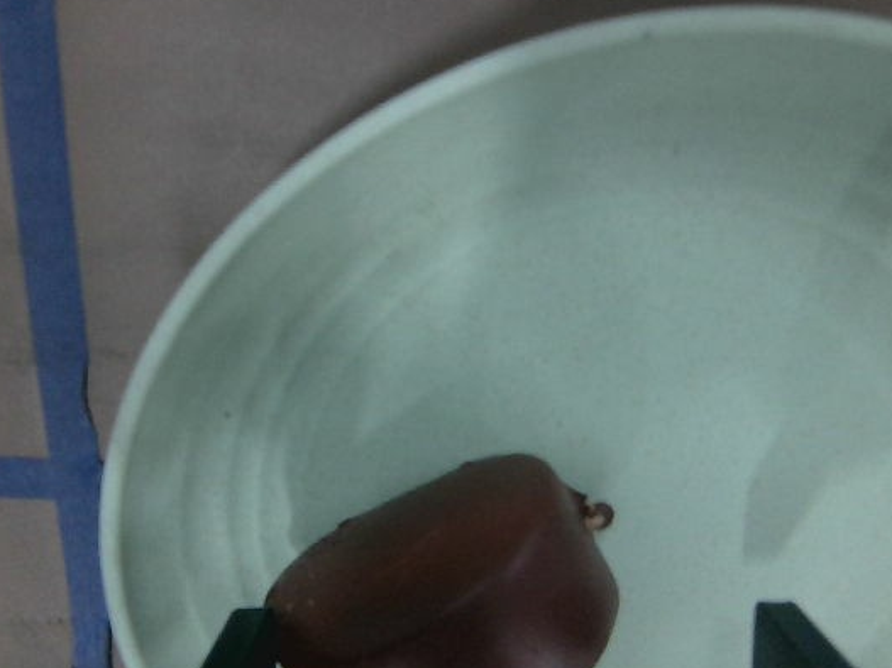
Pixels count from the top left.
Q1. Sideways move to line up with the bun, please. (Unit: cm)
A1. left 1.2 centimeters

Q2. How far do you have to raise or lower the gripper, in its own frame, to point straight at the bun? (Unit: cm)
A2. up 2.0 centimeters

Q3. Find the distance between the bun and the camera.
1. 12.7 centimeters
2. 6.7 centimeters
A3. 1. 12.7 centimeters

